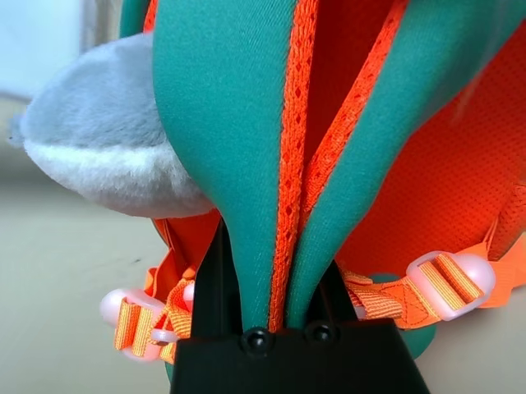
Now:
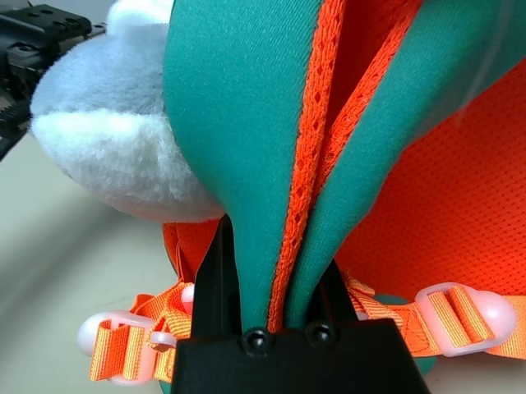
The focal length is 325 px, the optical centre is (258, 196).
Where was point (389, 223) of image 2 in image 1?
hidden
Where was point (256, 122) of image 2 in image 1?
moved
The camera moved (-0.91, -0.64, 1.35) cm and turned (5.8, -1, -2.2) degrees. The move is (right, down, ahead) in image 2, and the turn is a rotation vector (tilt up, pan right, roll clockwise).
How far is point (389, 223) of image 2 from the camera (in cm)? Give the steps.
Same point in image 1: hidden, so can't triangulate
Depth by eye ≈ 10.8 cm
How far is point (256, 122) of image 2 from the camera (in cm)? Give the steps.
Same point in image 1: it moved, so can't triangulate
Depth by eye ≈ 6.2 cm
